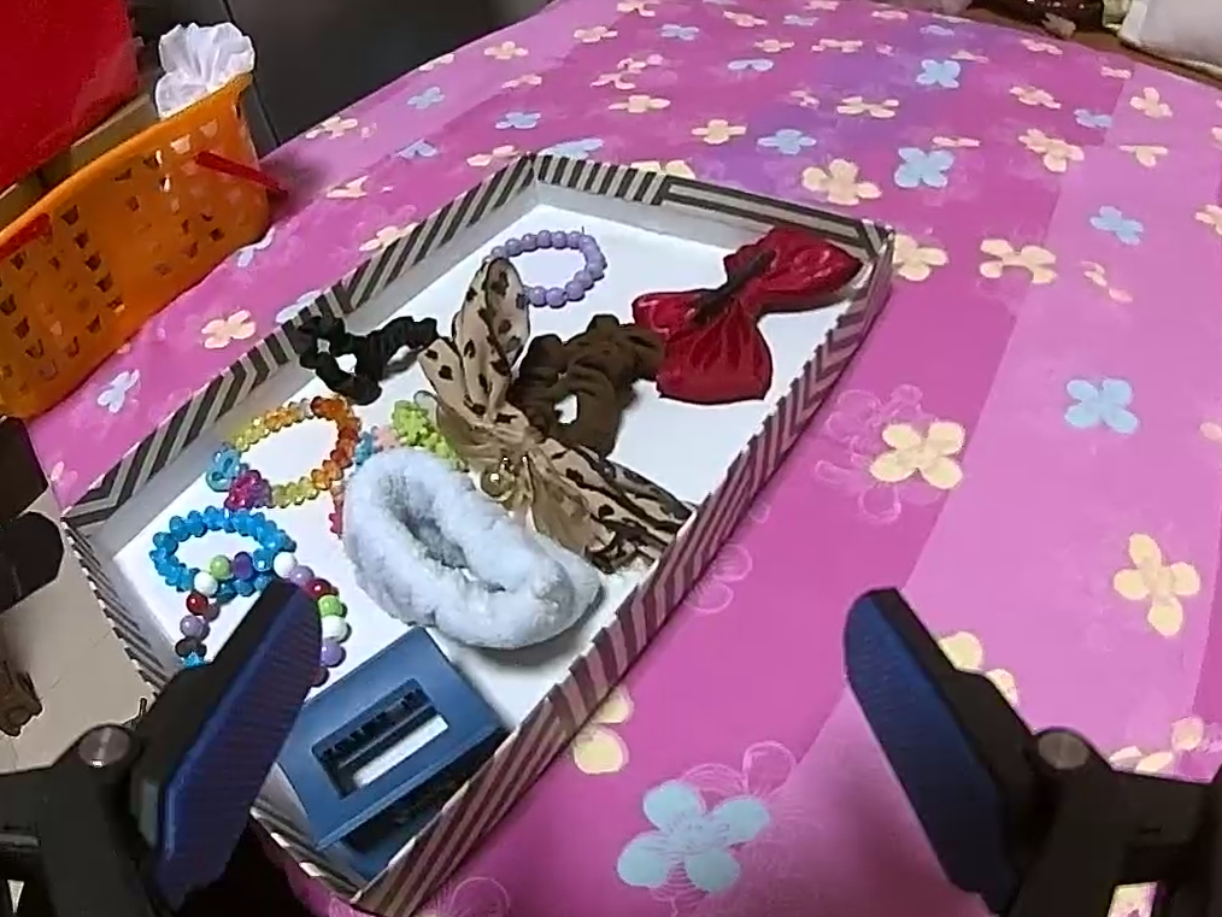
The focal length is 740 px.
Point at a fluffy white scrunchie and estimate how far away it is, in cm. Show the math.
Location: (432, 550)
Edges: (412, 625), (497, 504)
Span in pixels = sqrt((497 - 412)^2 + (625 - 504)^2) = 148 px
Actual span ≈ 4.5 cm
Depth = focal length * actual span / span in pixels = 740 * 4.5 / 148 = 22.5 cm
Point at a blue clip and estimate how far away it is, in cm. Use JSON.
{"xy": [358, 811], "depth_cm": 16.4}
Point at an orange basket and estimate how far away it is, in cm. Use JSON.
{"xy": [98, 257], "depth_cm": 40.4}
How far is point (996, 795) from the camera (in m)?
0.06
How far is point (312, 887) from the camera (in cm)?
17.9
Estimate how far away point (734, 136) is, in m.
0.48
